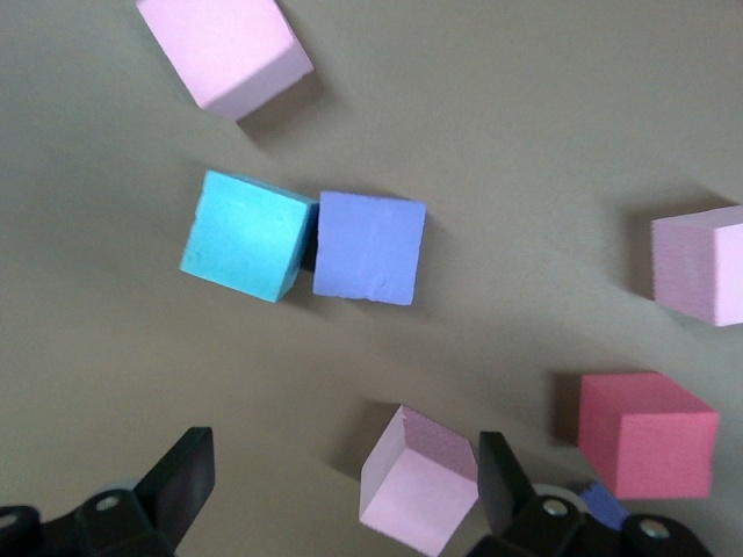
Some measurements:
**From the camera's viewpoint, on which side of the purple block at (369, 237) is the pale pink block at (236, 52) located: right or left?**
left

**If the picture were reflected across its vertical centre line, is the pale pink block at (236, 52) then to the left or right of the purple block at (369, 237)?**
right

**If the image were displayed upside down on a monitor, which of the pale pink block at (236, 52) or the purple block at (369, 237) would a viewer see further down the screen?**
the pale pink block

